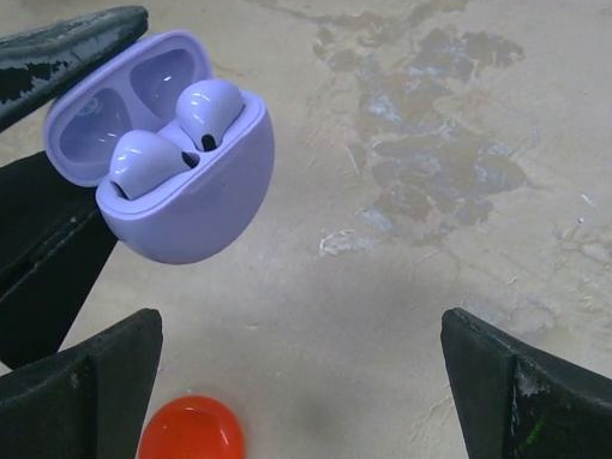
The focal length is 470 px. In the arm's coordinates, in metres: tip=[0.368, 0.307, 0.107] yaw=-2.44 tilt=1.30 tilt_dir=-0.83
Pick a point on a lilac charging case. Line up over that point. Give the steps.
Lilac charging case: pixel (180, 224)
Going straight down, the gripper lands at: (333, 372)
Gap right in the image ≈ -0.018 m
Gap up in the image ≈ 0.008 m
Image right, in the arm's axes = (cos(yaw), sin(yaw)) = (cos(-2.44), sin(-2.44)) = (-0.764, -0.645)
Image up, in the arm's axes = (-sin(yaw), cos(yaw)) = (0.645, -0.764)
Move = gap right × image right + gap up × image up = -0.018 × (-0.764, -0.645) + 0.008 × (0.645, -0.764) = (0.019, 0.005) m
Goal = tip + move = (0.368, 0.307) + (0.019, 0.005) = (0.387, 0.312) m
Length of the move = √(0.019² + 0.005²) = 0.01965 m
Already lined up (within 0.02 m)? 0.01965 < 0.02, so yes
